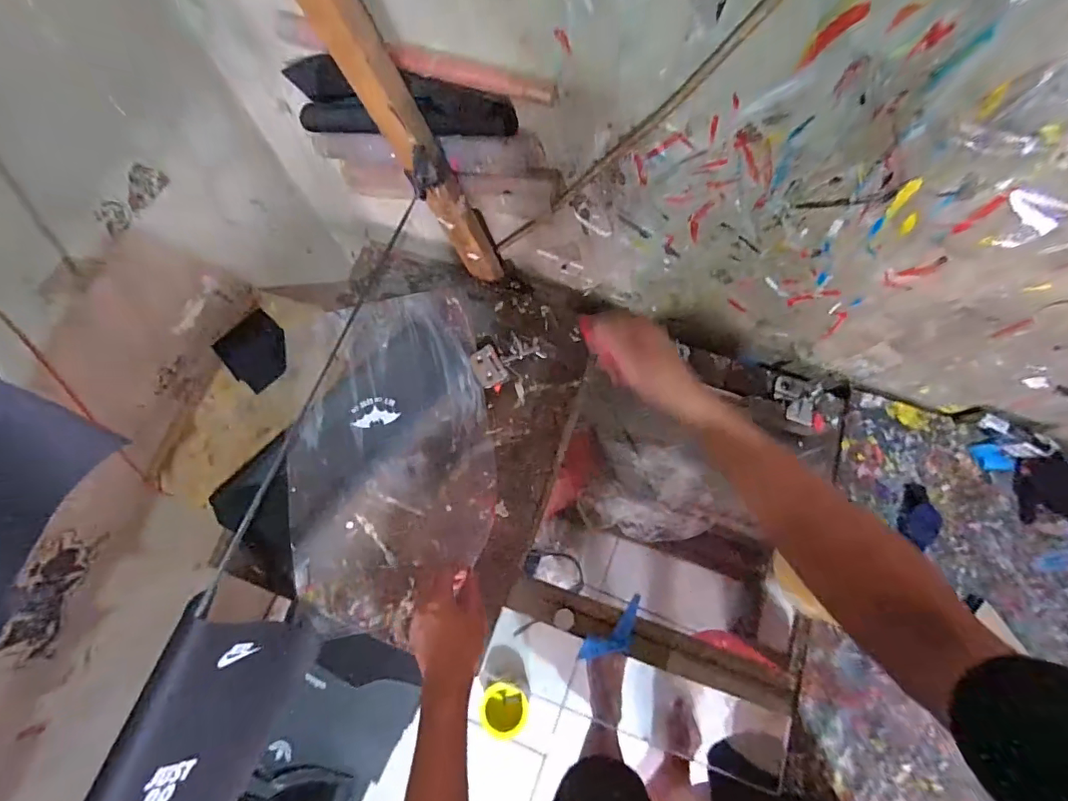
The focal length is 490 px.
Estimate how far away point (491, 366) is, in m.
0.739
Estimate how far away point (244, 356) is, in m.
0.805
